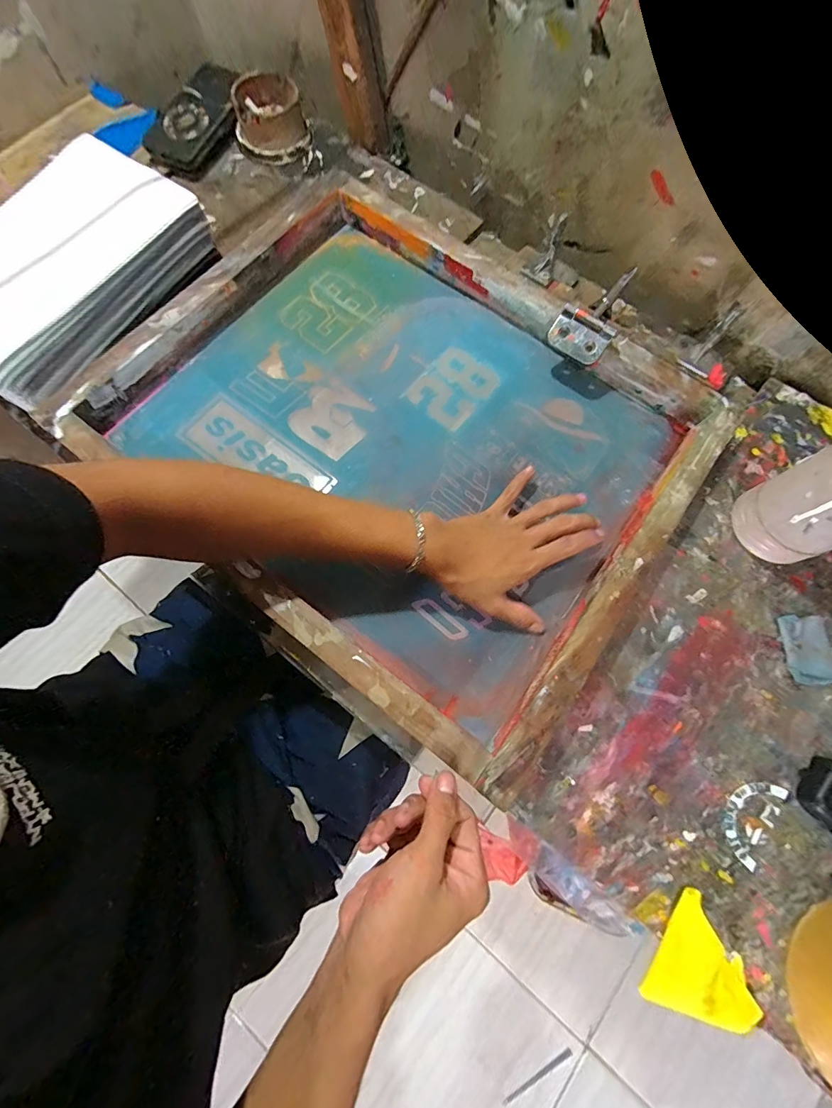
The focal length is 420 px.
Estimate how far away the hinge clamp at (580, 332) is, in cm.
43.4
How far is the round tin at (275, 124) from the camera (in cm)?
54.8
